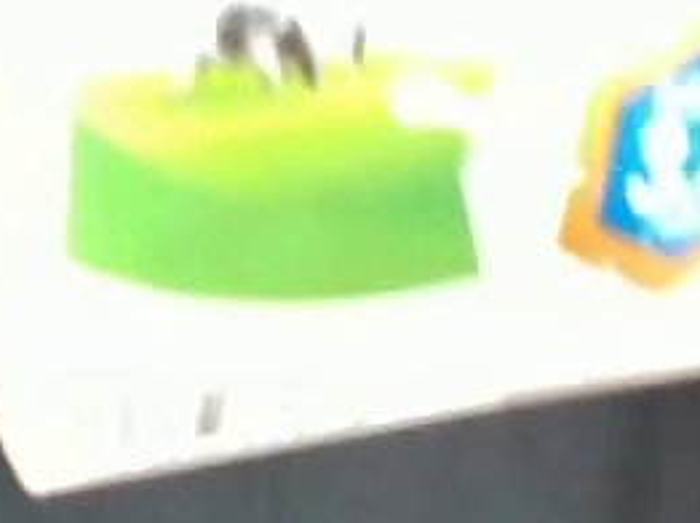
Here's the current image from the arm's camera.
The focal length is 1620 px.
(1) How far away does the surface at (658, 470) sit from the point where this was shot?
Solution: Somewhere near 0.356 metres.
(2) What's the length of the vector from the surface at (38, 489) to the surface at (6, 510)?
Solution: It's about 0.009 metres.
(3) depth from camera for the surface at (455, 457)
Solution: 0.361 metres, roughly.
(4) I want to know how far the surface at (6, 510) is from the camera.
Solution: Somewhere near 0.367 metres.
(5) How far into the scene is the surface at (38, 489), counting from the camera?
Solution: About 0.367 metres.
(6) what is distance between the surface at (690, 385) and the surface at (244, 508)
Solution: Estimated: 0.099 metres.
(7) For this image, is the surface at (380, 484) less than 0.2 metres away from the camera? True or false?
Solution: false
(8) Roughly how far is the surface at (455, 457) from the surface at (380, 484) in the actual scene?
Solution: Estimated: 0.017 metres.
